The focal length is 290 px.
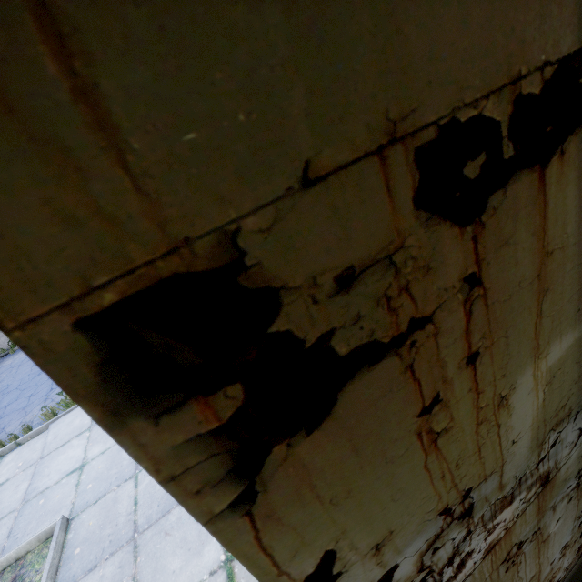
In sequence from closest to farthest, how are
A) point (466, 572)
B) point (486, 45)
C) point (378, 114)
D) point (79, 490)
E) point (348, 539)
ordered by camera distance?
point (378, 114), point (486, 45), point (348, 539), point (466, 572), point (79, 490)

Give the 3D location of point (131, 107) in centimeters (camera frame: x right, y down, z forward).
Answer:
(-18, -20, 32)

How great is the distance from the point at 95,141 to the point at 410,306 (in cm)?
58

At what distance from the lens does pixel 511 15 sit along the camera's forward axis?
0.53m

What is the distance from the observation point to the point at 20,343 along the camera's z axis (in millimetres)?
329

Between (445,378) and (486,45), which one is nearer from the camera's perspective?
(486,45)

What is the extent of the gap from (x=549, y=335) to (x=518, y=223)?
0.47 meters

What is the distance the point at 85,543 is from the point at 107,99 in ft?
18.1

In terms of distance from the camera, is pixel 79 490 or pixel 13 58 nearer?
pixel 13 58

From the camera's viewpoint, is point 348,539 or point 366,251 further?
point 348,539

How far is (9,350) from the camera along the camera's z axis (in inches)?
519

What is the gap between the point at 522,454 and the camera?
109 centimetres

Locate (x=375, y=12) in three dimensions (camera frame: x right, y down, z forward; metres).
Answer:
(0.12, -0.40, 0.41)

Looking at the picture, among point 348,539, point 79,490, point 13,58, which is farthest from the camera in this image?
point 79,490

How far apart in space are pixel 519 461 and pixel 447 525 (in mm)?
392

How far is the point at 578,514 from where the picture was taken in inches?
67.9

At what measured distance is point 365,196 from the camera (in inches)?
19.1

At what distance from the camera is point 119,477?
4.50m

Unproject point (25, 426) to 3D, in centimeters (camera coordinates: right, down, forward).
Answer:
(-609, 312, 667)

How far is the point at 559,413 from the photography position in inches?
45.3

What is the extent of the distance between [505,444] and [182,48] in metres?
1.34

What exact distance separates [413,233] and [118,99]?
49cm

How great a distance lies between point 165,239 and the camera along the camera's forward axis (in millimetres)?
368
